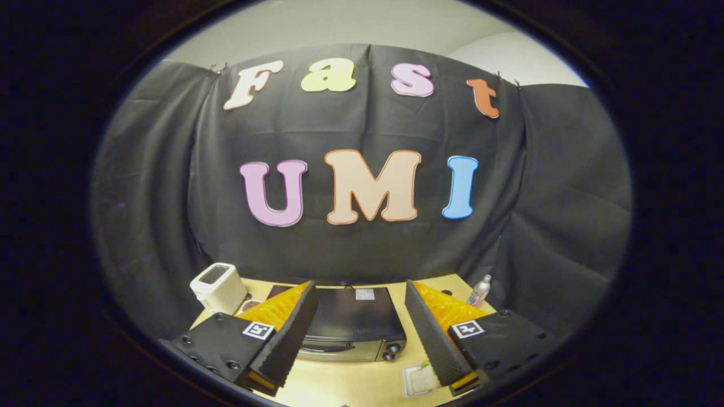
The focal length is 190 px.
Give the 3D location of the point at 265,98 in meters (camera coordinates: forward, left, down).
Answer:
(0.540, 0.414, -0.532)

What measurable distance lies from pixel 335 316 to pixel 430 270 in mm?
593

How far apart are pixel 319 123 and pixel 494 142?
0.798m

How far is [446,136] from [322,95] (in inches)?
20.85

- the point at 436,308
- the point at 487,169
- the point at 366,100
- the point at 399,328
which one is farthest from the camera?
the point at 487,169

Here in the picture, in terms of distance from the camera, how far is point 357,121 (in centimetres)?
60.7

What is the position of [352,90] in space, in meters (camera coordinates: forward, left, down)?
(0.568, 0.052, -0.535)

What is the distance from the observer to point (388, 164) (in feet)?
2.167

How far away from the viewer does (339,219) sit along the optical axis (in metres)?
0.704

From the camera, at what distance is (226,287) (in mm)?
449

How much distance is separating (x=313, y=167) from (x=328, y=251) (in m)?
0.391

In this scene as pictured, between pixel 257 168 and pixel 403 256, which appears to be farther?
pixel 403 256

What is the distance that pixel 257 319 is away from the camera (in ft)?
0.235

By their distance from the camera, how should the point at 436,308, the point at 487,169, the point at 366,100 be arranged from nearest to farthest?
1. the point at 436,308
2. the point at 366,100
3. the point at 487,169

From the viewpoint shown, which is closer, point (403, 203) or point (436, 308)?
point (436, 308)

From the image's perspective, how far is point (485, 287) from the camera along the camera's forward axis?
0.506 metres

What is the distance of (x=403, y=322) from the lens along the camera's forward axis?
0.527 m

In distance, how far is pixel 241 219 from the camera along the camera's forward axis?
0.673 m

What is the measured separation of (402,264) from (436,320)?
0.749 m

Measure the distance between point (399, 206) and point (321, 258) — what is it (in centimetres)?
40.6

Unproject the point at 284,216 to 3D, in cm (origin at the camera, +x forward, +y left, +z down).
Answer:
(69.1, 32.4, 2.6)

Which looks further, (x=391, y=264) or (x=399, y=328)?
(x=391, y=264)

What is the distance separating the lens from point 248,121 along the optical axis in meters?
0.562
